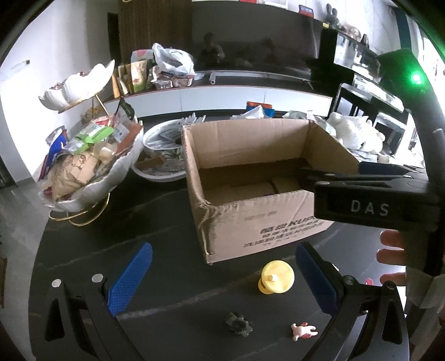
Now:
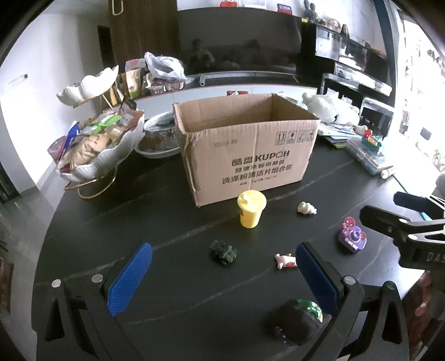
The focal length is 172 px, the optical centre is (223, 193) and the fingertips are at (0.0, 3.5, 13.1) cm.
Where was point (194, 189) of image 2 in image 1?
[207, 253]
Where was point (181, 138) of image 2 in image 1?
[197, 210]
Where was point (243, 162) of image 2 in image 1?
[274, 229]
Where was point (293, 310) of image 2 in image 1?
out of view
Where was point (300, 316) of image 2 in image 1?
out of view
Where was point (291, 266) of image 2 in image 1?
[307, 337]
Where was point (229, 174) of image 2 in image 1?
[254, 240]
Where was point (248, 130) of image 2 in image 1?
[294, 199]
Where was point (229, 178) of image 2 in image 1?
[252, 243]
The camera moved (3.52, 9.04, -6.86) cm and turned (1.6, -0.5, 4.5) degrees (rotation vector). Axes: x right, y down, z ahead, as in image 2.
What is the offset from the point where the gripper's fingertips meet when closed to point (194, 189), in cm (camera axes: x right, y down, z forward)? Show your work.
Same point in image 1: (207, 253)
Lens distortion: small
With the camera's turn undone = (207, 253) rotated by (-1.6, 0.5, -4.5) degrees = (213, 259)
Disparity in y = 259 - 189 = 70 px
Pixels from centre = 259 - 193 = 66 px
Depth = (focal length · move down - pixels from centre · move ahead) / disparity = (172 · 9.04 - 66 · (-6.86)) / 70 = (1554.88 - (-452.76)) / 70 = 2007.64 / 70 = 28.7 cm
Right of the camera = (x - centre x) · depth / focal length = (194 - 223) · 28.7 / 172 = -4.8 cm
Down from the camera = (y - centre y) · depth / focal length = (189 - 193) · 28.7 / 172 = -0.7 cm
From the fingertips = (right, down, depth) - fingertips = (-4.8, -0.7, 28.7) - (0.0, 3.5, 13.1) = (-4.8, -4.2, 15.6) cm
Between the fingers? no
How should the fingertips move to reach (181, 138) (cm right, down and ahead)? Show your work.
Same point in image 1: (197, 210)
Lens distortion: small
With the camera's turn undone = (197, 210) rotated by (-1.6, 0.5, -4.5) degrees = (200, 217)
Disparity in y = 217 - 138 = 79 px
Pixels from centre = 217 - 193 = 24 px
Depth = (focal length · move down - pixels from centre · move ahead) / disparity = (172 · 9.04 - 24 · (-6.86)) / 79 = (1554.88 - (-164.64)) / 79 = 1719.52 / 79 = 21.8 cm
Right of the camera ≈ -5.6 cm
Down from the camera ≈ -7.4 cm
From the fingertips = (right, down, depth) - fingertips = (-5.6, -7.4, 21.8) - (0.0, 3.5, 13.1) = (-5.6, -10.9, 8.7) cm
Between the fingers? no
